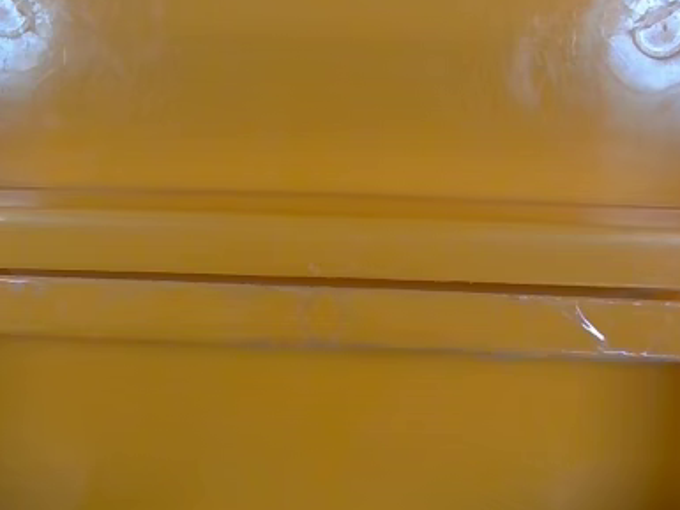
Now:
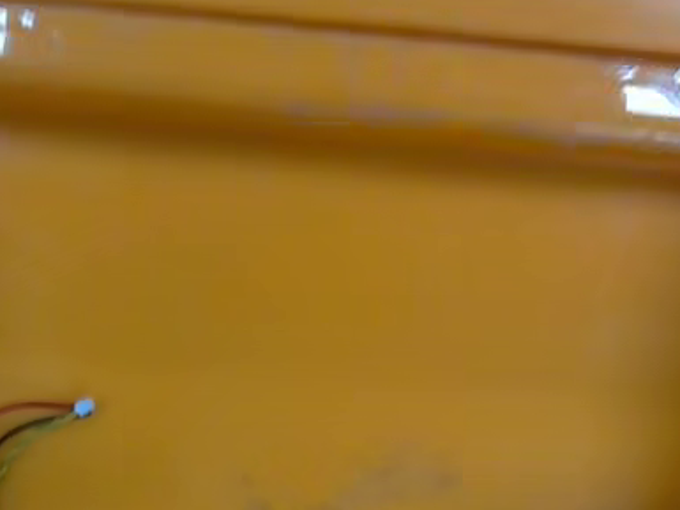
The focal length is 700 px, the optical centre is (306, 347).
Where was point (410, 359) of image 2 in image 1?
[386, 504]
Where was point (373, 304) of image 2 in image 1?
[349, 459]
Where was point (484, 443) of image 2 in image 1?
out of view
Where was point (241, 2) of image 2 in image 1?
[207, 266]
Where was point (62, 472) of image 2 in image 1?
out of view
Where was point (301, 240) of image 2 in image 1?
[281, 407]
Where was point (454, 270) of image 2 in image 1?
[420, 426]
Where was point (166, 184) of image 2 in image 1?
[161, 365]
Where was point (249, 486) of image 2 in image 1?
out of view
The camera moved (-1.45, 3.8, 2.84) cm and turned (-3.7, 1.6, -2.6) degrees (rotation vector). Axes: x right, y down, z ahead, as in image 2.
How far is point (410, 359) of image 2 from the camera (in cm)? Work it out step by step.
Match in image 1: (386, 504)
Lens distortion: small
Corrected for the turn = (386, 504) rotated by (3.7, -1.6, 2.6) degrees = (359, 460)
Parallax in y = 460 − 359 = 101 px
Pixels from centre = 460 − 347 = 113 px
Depth = (focal length × move down − pixels from centre × move ahead) / parallax = (700 × 3.8 − 113 × 2.84) / 101 = (2660 − 320.92) / 101 = 2339.08 / 101 = 23.2 cm
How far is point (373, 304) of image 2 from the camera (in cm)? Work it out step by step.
Match in image 1: (349, 459)
Lens distortion: small
Corrected for the turn = (349, 459) rotated by (3.7, -1.6, 2.6) degrees = (325, 414)
Parallax in y = 414 − 304 = 110 px
Pixels from centre = 414 − 347 = 67 px
Depth = (focal length × move down − pixels from centre × move ahead) / parallax = (700 × 3.8 − 67 × 2.84) / 110 = (2660 − 190.28) / 110 = 2469.72 / 110 = 22.5 cm
